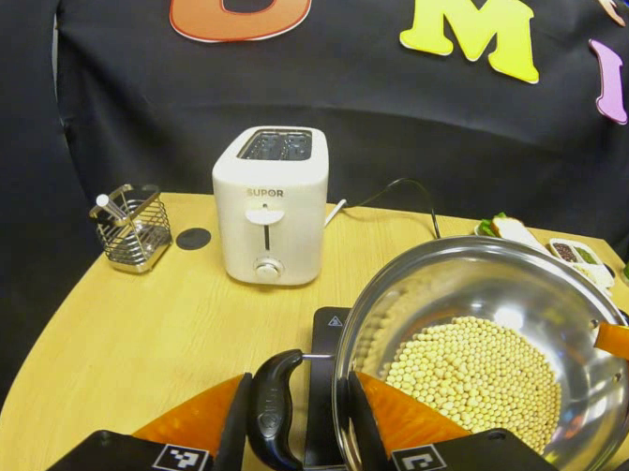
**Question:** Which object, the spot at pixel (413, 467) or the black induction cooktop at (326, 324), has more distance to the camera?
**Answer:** the black induction cooktop at (326, 324)

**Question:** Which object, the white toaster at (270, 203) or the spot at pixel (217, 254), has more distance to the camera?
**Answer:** the spot at pixel (217, 254)

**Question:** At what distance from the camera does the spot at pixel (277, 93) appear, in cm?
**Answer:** approximately 48.9 cm

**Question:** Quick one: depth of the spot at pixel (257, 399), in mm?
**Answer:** approximately 109 mm

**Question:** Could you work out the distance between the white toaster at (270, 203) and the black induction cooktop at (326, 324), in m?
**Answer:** approximately 0.136 m

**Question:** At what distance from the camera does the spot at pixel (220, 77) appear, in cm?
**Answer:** approximately 46.1 cm

